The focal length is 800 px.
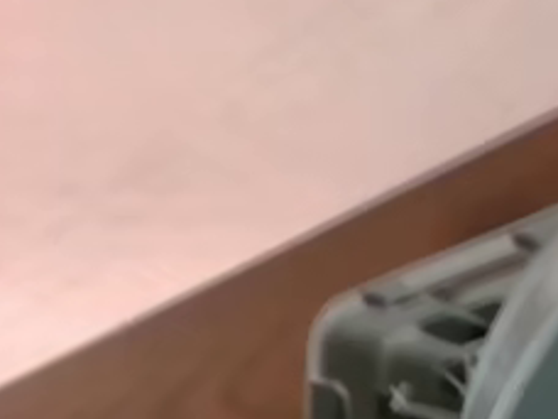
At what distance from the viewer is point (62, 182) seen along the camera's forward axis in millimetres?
584

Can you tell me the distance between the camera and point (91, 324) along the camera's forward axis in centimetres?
82.8

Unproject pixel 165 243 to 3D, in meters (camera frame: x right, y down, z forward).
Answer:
(-0.087, 0.028, 0.662)

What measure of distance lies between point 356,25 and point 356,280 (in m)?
0.210

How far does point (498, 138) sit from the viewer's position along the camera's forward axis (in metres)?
0.499

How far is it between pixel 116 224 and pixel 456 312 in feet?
1.036

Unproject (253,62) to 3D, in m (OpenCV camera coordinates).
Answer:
(-0.012, -0.081, 0.453)

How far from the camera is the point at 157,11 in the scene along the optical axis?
16.72 inches

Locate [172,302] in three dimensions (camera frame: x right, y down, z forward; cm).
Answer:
(-9.4, 8.6, 76.5)

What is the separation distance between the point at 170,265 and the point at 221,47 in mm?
290

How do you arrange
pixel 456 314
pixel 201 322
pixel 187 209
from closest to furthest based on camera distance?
pixel 456 314
pixel 187 209
pixel 201 322

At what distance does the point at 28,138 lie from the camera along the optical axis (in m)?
0.536

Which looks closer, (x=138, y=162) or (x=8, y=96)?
(x=8, y=96)

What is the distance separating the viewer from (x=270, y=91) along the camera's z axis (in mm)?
474

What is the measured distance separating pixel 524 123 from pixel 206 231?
267 mm

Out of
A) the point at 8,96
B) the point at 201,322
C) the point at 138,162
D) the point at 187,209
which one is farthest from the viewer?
the point at 201,322

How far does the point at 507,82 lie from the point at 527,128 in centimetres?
4.7

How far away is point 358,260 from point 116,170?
0.176 metres

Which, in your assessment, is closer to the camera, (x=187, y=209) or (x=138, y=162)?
(x=138, y=162)

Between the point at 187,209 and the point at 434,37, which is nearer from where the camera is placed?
the point at 434,37

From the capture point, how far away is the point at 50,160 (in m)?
0.559

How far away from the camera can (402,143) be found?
0.511 m

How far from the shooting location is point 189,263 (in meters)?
0.688
